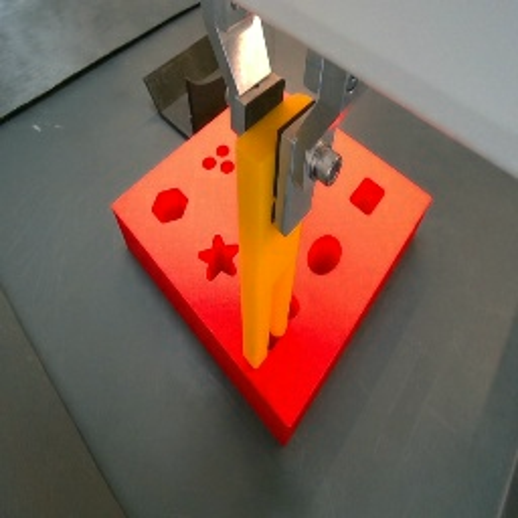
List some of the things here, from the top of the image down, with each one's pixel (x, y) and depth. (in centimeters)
- dark metal bracket: [189, 90], 37.0 cm
- red shape sorter block: [179, 221], 30.2 cm

